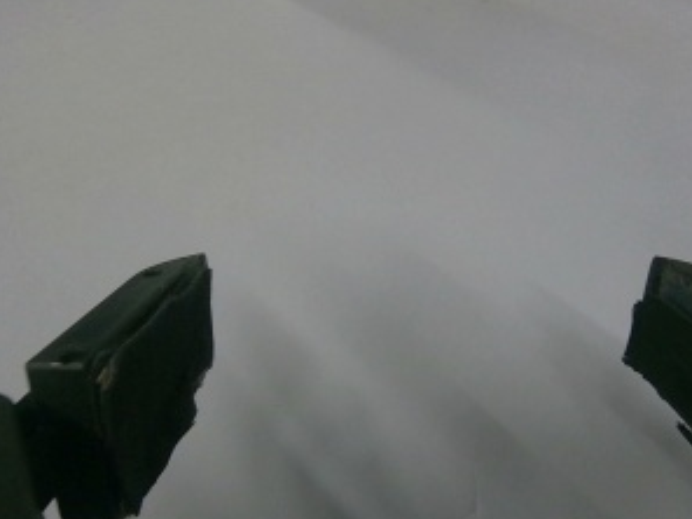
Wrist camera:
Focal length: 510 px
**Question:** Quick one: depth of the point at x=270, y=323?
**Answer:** approx. 0.144 m

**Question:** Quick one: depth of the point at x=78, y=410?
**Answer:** approx. 0.063 m

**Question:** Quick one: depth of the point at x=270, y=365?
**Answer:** approx. 0.136 m

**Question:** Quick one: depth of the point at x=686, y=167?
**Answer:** approx. 0.176 m

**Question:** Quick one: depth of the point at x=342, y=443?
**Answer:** approx. 0.122 m

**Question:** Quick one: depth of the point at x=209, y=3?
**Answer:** approx. 0.265 m

